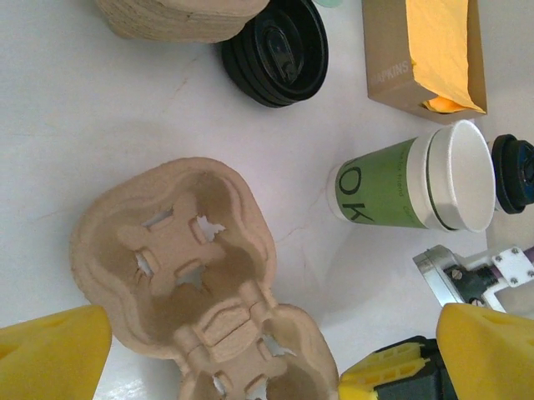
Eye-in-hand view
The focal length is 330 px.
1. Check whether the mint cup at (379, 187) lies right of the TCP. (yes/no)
yes
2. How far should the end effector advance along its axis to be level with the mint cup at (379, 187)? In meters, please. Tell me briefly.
0.184 m forward.
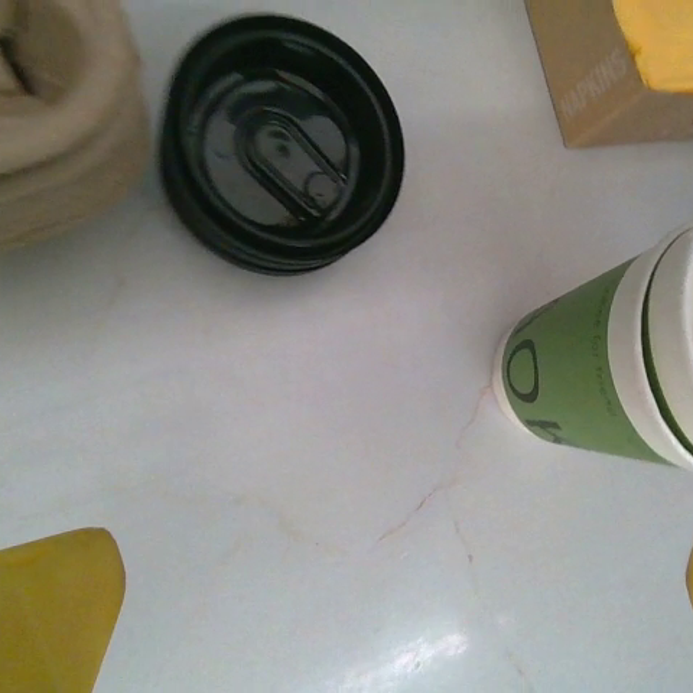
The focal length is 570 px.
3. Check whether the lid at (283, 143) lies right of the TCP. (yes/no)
no
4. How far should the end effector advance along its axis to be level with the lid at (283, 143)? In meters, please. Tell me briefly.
0.164 m forward.
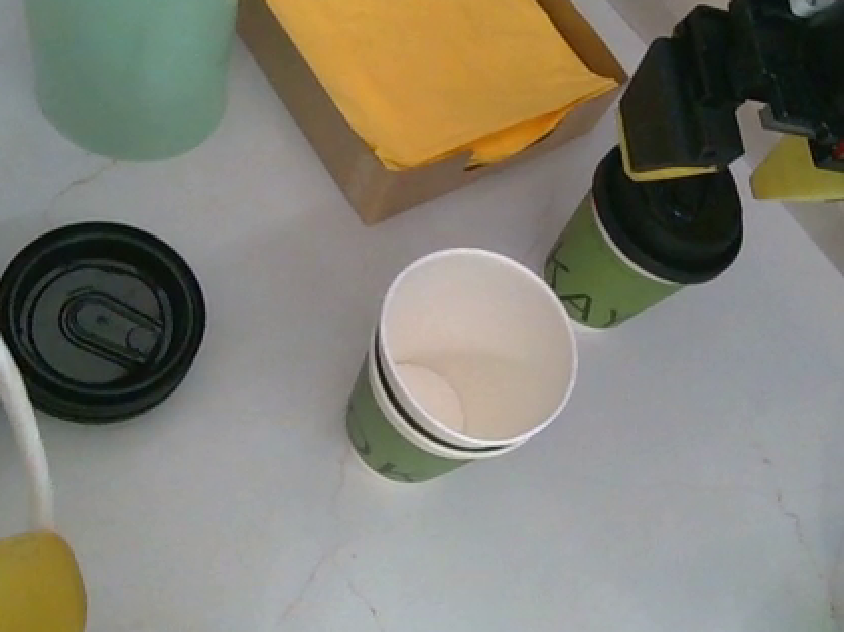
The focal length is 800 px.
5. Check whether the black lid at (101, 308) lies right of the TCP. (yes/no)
no
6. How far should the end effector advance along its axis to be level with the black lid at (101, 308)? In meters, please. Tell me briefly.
0.261 m forward.
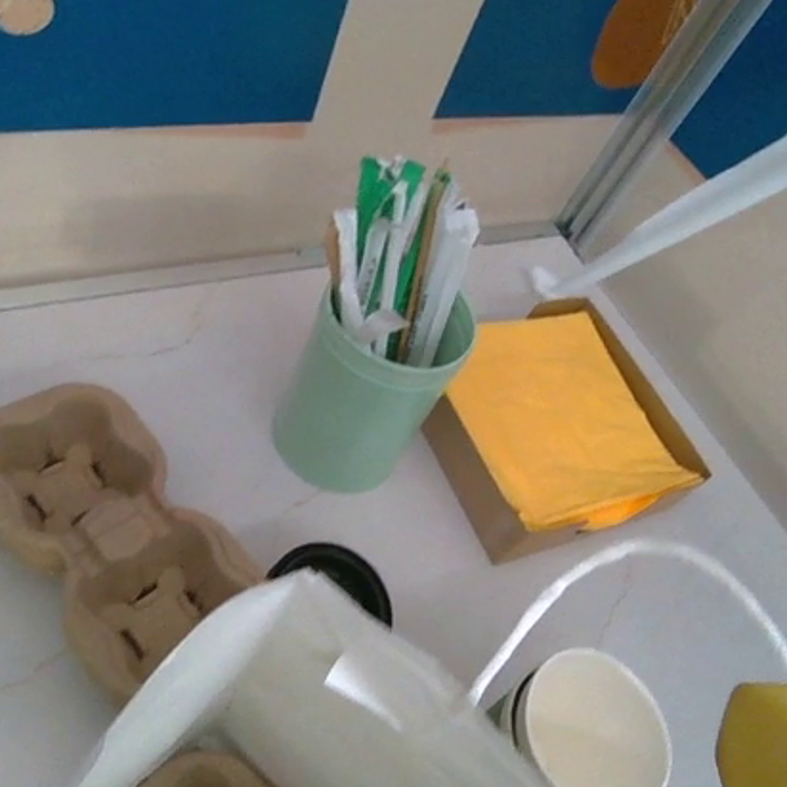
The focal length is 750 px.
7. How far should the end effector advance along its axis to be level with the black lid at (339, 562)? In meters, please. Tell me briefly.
0.352 m forward.
